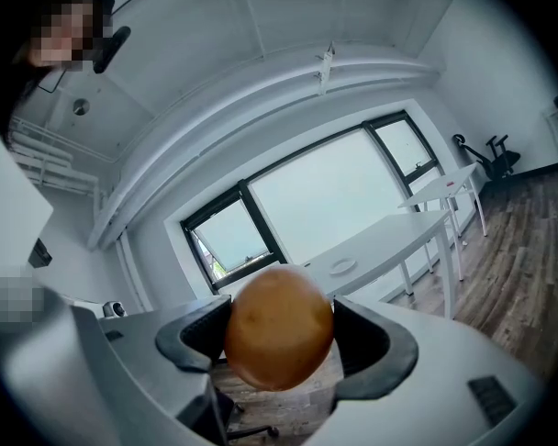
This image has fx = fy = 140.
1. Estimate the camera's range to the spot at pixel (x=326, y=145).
1.376 m
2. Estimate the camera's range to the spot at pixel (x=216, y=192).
1.315 m
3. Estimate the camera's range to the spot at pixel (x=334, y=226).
1.355 m
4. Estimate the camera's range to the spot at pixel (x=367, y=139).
1.337 m
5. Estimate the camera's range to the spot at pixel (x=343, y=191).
1.357 m
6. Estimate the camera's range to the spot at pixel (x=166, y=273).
1.155 m
